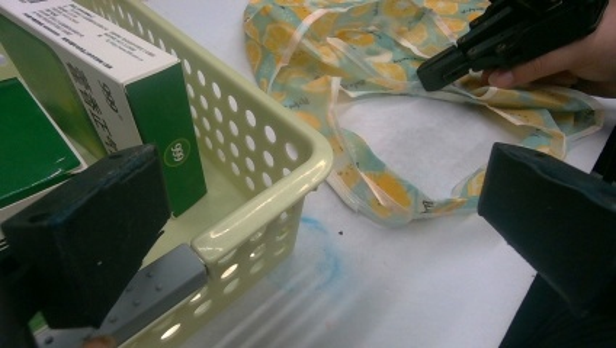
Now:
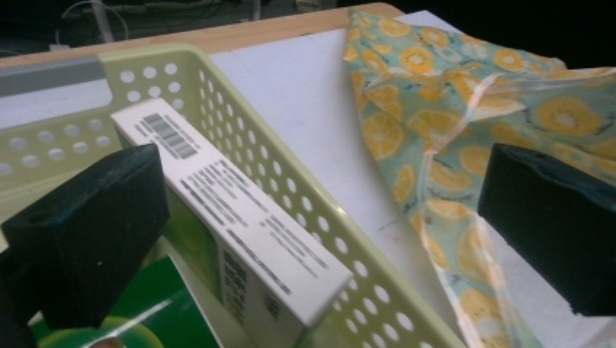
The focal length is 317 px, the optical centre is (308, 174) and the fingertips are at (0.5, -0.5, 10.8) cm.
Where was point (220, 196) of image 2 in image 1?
[63, 21]
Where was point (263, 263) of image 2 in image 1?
[91, 53]
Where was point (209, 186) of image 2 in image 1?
[53, 16]
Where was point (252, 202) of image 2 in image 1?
[94, 25]
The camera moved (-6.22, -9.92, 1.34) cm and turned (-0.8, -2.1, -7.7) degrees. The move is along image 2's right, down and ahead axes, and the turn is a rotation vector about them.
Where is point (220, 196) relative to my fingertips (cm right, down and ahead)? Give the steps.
In image 1: (63, 21)
Lens distortion: small
With the camera's turn undone = (63, 21) rotated by (0.8, 2.1, 7.7) degrees = (102, -11)
Disparity in y = -11 - 196 = -207 px
Pixels from centre = -11 - 174 = -185 px
Depth = (focal length * move down - pixels from centre * move ahead) / disparity = (317 * (-9.92) - (-185) * 1.34) / (-207) = (-3144.64 - (-247.9)) / (-207) = -2896.74 / (-207) = 14.0 cm
Right of the camera = (x - centre x) * depth / focal length = (220 - 308) * 14.0 / 317 = -3.9 cm
Down from the camera = (y - centre y) * depth / focal length = (196 - 174) * 14.0 / 317 = 1.0 cm
Offset = (right, down, depth) - fingertips = (-3.9, 1.0, 14.0) - (0.5, -0.5, 10.8) = (-4.4, 1.5, 3.2) cm
Between the fingers? no
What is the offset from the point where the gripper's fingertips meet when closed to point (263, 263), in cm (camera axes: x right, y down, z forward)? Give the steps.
In image 1: (91, 53)
Lens distortion: small
With the camera's turn undone = (91, 53) rotated by (0.8, 2.1, 7.7) degrees = (124, 24)
Disparity in y = 24 - 263 = -239 px
Pixels from centre = 24 - 174 = -150 px
Depth = (focal length * move down - pixels from centre * move ahead) / disparity = (317 * (-9.92) - (-150) * 1.34) / (-239) = (-3144.64 - (-201)) / (-239) = -2943.64 / (-239) = 12.3 cm
Right of the camera = (x - centre x) * depth / focal length = (263 - 308) * 12.3 / 317 = -1.7 cm
Down from the camera = (y - centre y) * depth / focal length = (263 - 174) * 12.3 / 317 = 3.5 cm
Offset = (right, down, depth) - fingertips = (-1.7, 3.5, 12.3) - (0.5, -0.5, 10.8) = (-2.2, 4.0, 1.5) cm
Between the fingers? no
